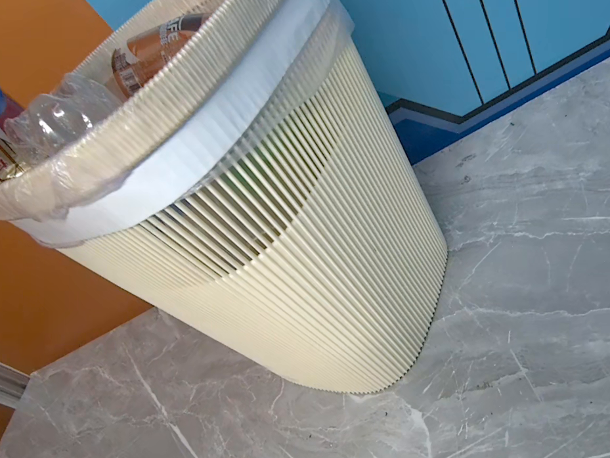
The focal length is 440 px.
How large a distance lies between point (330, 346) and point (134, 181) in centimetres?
18.3

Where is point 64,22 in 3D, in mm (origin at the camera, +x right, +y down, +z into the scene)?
(-236, -194, 546)

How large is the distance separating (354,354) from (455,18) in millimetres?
376

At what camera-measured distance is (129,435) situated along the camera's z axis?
0.61 m

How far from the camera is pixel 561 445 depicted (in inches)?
10.79

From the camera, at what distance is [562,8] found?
483 millimetres

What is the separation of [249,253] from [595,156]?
36.3cm

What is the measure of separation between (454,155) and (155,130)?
1.356ft

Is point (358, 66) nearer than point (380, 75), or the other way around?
point (358, 66)

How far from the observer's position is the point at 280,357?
0.39m

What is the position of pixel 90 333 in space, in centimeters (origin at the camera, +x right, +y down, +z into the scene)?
(-35.5, 17.5, 85.7)

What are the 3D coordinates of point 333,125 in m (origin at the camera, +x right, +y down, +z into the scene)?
(0.022, -0.065, 0.312)

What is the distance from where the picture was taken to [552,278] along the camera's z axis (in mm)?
358

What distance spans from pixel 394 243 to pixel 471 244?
12.5 centimetres

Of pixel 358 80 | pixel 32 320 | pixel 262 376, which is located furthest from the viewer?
pixel 32 320

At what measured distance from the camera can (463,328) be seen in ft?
1.27

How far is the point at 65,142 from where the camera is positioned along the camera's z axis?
0.887 ft

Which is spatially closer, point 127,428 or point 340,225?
point 340,225

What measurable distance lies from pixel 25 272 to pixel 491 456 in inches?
28.55

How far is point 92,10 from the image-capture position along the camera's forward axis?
1.759 feet

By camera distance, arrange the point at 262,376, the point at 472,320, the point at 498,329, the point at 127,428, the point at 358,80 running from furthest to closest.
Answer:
the point at 127,428
the point at 262,376
the point at 472,320
the point at 498,329
the point at 358,80

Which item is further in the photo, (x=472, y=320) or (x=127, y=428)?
(x=127, y=428)

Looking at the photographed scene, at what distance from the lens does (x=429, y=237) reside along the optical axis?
1.386ft
